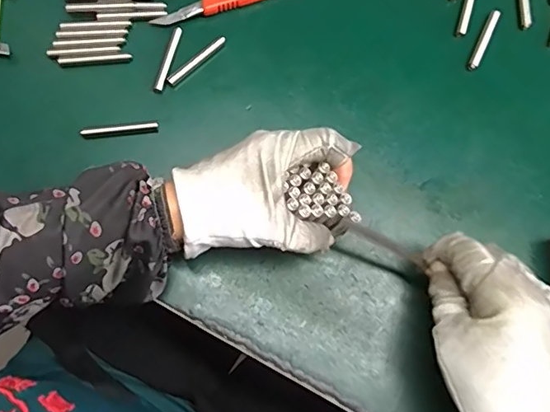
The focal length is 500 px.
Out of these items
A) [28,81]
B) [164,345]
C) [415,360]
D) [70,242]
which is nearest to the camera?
[70,242]

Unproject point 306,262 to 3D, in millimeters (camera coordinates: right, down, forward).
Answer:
(21, 38, 362)

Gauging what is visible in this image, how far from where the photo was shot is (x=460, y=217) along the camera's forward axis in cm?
37.2

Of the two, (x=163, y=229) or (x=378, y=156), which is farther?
(x=378, y=156)

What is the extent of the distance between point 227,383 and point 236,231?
0.288 meters

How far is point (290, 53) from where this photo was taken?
0.403m

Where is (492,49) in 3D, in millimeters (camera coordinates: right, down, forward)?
(176, -128, 407)

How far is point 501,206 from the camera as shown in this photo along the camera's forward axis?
14.82 inches

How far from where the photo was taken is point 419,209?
0.374 meters

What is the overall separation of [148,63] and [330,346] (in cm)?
25.2

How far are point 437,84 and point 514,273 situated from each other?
166mm

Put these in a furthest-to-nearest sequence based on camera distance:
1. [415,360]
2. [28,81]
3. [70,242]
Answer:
[28,81] > [415,360] > [70,242]

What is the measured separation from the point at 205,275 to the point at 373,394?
0.132 metres

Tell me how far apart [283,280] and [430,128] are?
0.162 metres

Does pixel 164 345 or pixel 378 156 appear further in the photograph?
pixel 164 345

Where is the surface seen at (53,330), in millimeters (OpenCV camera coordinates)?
(-213, 116, 485)

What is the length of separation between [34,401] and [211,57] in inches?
10.50

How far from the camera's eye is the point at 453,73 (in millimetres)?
402

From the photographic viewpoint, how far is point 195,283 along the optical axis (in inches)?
13.93

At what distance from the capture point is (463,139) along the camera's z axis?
15.26 inches

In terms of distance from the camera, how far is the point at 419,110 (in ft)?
1.285

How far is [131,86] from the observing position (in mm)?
388

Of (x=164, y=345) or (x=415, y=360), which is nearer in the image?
(x=415, y=360)
